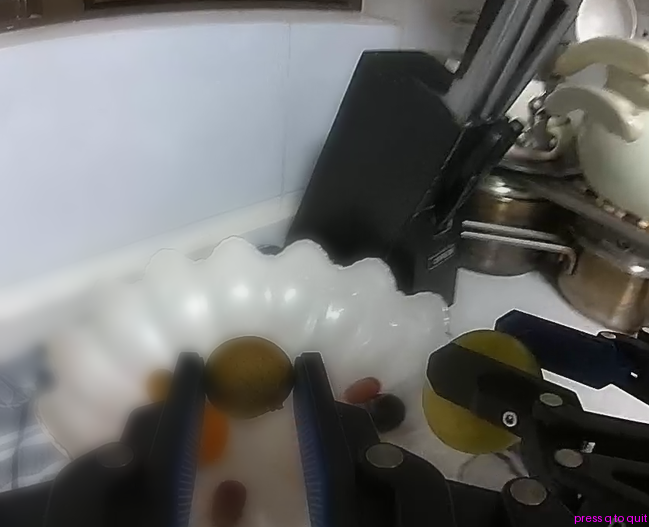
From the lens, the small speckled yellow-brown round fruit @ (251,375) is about 4 in away.
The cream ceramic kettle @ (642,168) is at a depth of 14 in.
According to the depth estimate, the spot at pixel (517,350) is 6 in from the camera.
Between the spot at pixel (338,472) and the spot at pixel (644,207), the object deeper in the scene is the spot at pixel (644,207).
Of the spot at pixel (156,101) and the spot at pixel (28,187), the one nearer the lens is the spot at pixel (28,187).
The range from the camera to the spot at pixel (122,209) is 15 in.
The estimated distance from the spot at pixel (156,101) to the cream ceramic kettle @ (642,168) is 17 in.
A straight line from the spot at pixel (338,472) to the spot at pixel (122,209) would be 14 in long.
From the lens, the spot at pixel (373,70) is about 14 in away.
